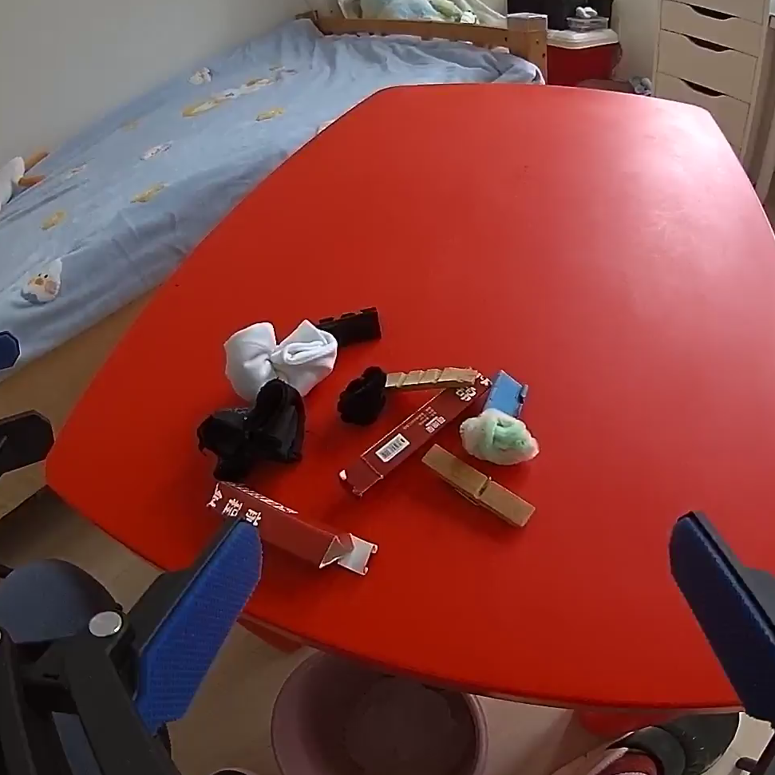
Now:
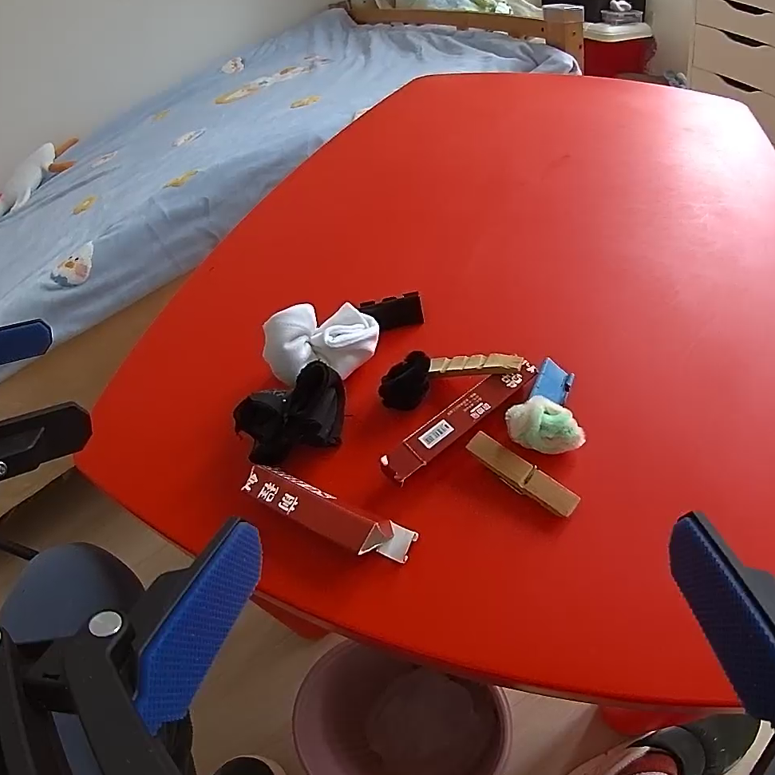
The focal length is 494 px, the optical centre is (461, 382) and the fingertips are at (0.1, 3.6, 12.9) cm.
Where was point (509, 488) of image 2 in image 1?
[464, 500]
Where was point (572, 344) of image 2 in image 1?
[531, 355]
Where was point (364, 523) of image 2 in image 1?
[324, 536]
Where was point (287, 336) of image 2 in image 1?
[248, 354]
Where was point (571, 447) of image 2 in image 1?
[525, 458]
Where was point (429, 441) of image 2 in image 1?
[386, 455]
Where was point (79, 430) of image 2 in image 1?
[41, 440]
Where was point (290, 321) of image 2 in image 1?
[251, 339]
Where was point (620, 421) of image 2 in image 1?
[578, 430]
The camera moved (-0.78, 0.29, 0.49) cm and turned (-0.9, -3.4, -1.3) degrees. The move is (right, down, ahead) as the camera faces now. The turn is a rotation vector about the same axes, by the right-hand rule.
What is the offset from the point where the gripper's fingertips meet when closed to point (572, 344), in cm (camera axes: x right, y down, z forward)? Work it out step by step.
Same point in image 1: (531, 355)
Lens distortion: too large to triangulate
Estimated depth ≈ 28.6 cm
Right of the camera ≈ 6.6 cm
Down from the camera ≈ -2.3 cm
Offset = (right, down, depth) - fingertips = (6.6, -2.3, 28.6) - (0.1, 3.6, 12.9) = (6.5, -5.9, 15.7) cm
Between the fingers? no
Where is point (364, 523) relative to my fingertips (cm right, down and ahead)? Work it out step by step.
Same point in image 1: (324, 536)
Lens distortion: too large to triangulate
Estimated depth ≈ 21.2 cm
Right of the camera ≈ -4.3 cm
Down from the camera ≈ 6.3 cm
Offset = (right, down, depth) - fingertips = (-4.3, 6.3, 21.2) - (0.1, 3.6, 12.9) = (-4.4, 2.7, 8.3) cm
Between the fingers? no
